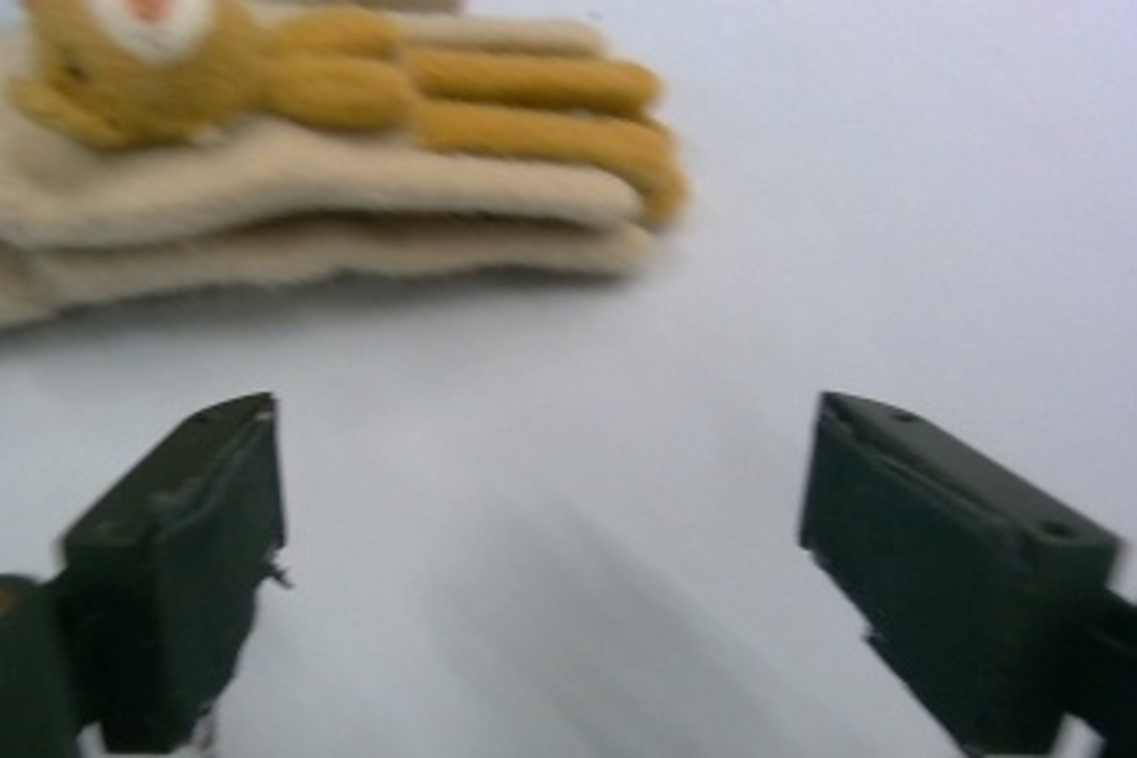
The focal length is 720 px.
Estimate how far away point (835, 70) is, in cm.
22.8
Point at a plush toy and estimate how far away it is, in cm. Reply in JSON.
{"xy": [156, 70], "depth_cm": 13.1}
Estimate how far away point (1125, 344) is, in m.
0.171
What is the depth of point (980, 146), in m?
0.209
